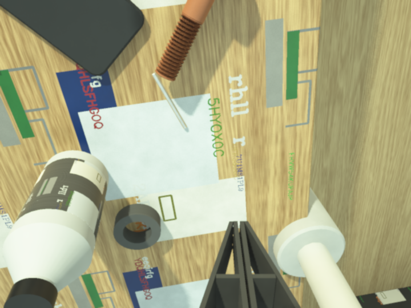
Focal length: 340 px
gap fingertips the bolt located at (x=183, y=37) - 8 inches
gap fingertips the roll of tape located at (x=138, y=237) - 11 inches
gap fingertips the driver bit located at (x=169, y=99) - 9 inches
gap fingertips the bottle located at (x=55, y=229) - 7 inches
